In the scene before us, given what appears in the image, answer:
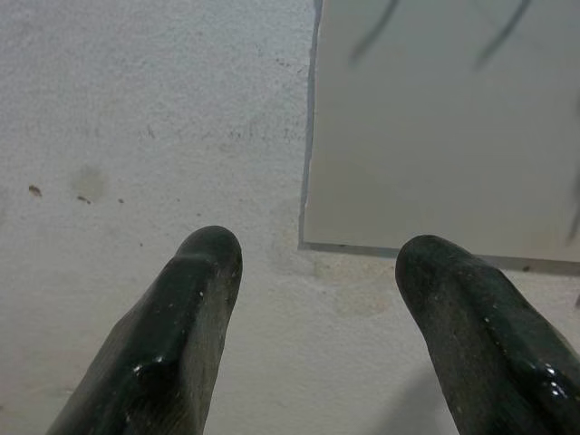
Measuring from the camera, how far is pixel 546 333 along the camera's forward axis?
2.39 inches

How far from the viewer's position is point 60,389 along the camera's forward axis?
32.6 cm

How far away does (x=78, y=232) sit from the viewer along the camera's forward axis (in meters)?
0.260

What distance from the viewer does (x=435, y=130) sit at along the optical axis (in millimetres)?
211

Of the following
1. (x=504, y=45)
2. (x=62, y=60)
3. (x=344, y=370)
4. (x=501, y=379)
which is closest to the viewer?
(x=501, y=379)

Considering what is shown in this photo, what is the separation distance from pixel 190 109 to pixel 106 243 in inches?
4.60

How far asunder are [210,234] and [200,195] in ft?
0.492

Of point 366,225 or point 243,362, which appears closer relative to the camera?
point 366,225

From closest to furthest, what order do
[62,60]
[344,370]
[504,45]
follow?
[504,45] < [62,60] < [344,370]

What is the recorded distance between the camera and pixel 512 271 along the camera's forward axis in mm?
243

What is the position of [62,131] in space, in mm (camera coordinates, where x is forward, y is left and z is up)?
(233, 146, 53)

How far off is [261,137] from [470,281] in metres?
0.172

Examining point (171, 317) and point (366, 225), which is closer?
point (171, 317)

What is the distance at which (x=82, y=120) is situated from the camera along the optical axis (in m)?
0.229

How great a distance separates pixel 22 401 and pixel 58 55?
30.6cm

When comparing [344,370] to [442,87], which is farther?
[344,370]

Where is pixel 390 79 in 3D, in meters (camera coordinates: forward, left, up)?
(0.203, -0.053, 0.075)

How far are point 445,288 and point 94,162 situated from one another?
233 mm

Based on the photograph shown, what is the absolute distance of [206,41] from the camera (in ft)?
0.676

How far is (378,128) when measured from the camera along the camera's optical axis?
214 mm

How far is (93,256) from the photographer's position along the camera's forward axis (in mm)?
267

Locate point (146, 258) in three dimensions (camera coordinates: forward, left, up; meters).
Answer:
(0.264, 0.105, -0.031)

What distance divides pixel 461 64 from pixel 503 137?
1.88 inches
